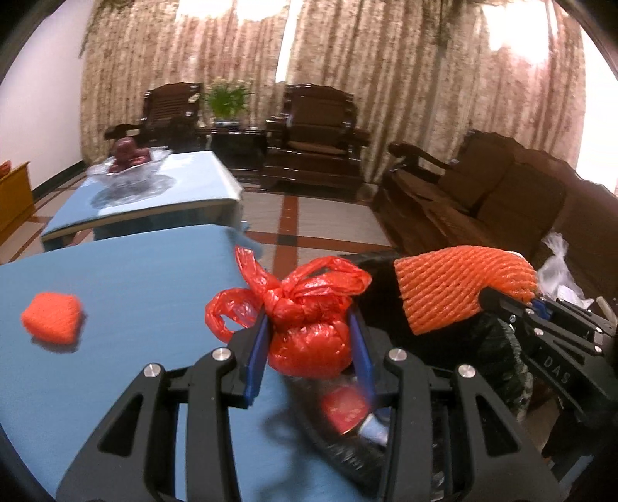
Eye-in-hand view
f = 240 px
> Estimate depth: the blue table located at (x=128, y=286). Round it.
Approx. 10 inches
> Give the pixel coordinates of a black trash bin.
(x=498, y=371)
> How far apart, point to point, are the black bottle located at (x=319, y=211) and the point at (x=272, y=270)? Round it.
I can't tell, because I don't see any black bottle.
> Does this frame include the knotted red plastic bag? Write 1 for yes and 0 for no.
1
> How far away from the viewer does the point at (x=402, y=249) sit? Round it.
Approx. 52 inches
